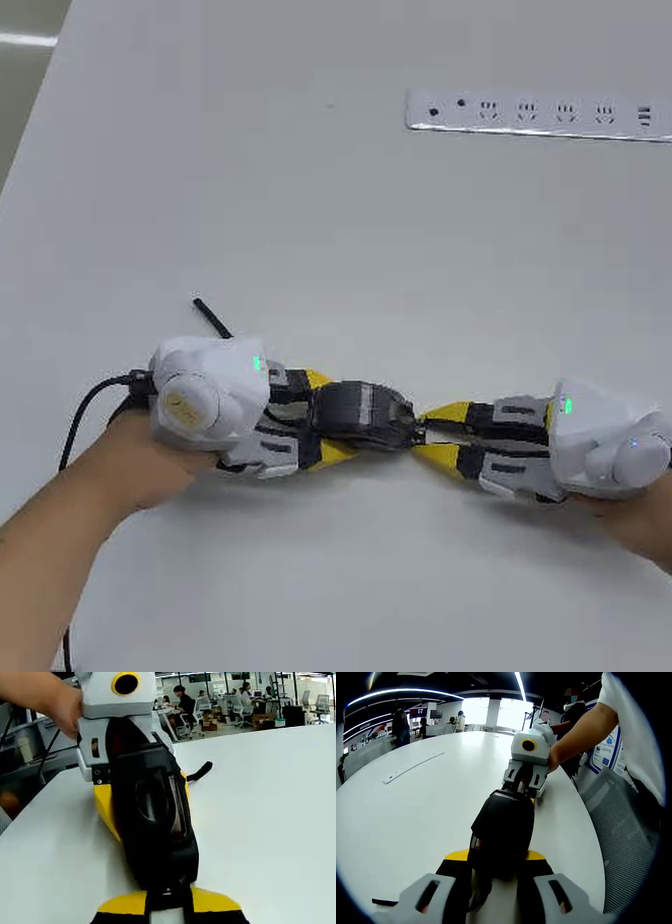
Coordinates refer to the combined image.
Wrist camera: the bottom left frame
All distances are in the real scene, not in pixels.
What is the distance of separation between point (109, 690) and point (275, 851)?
0.198 metres

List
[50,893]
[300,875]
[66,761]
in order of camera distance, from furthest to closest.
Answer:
[66,761] → [50,893] → [300,875]

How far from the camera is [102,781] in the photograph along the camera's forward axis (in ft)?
0.578

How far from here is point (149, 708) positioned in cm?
20.8

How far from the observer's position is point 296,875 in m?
0.118

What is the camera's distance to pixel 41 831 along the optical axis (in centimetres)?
23.6

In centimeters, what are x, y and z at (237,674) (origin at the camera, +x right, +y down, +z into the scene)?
(186.5, -332.4, 490.2)

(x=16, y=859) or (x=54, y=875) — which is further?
(x=16, y=859)

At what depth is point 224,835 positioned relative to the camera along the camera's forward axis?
17.7 centimetres

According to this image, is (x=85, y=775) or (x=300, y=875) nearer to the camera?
(x=300, y=875)

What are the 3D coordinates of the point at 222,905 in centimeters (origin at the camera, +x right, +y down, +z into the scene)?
(2.5, 5.0, 8.8)

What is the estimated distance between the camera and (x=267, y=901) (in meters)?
0.109

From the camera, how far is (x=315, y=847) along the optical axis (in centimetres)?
13.6

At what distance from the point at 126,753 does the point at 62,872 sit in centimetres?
11.7

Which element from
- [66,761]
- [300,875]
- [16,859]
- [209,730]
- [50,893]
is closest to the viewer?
[300,875]

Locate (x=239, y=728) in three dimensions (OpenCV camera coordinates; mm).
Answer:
(1540, -1477, 4236)

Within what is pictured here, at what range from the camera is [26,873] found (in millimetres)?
161

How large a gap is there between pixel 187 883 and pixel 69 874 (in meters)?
0.103

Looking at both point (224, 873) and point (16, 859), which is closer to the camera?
point (224, 873)

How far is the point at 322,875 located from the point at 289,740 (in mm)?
424

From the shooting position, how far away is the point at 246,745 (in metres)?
0.444

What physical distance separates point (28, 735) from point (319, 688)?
6476 millimetres

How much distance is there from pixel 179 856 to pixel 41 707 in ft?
0.883
